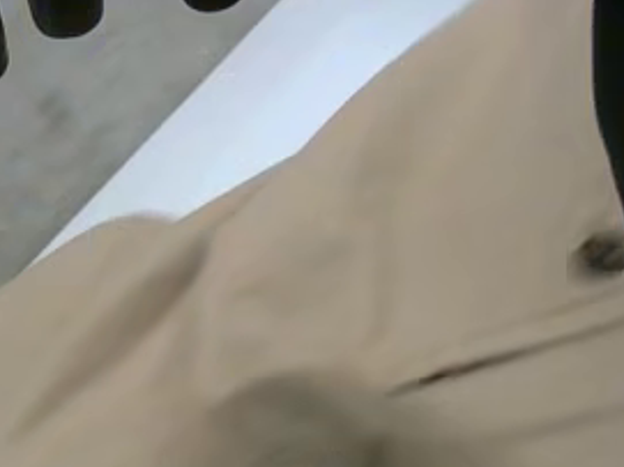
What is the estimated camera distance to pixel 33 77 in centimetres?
72.5

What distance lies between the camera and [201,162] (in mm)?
636

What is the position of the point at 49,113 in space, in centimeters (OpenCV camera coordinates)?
(-21.3, -9.6, 73.2)

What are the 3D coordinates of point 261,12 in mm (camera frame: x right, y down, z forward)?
(-50, -208, 890)

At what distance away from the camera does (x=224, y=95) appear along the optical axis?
29.20 inches

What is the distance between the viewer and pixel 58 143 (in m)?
0.73

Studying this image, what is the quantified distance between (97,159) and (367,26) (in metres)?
0.26

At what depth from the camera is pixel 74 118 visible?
748 mm

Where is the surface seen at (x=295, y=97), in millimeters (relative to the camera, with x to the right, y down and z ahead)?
(-12, -89, 620)

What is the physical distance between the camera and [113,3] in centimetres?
77.9

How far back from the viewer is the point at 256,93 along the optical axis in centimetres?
69.0

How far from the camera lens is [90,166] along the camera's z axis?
75.4cm

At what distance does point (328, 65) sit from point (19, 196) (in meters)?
0.27

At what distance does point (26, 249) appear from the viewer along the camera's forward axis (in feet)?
2.32
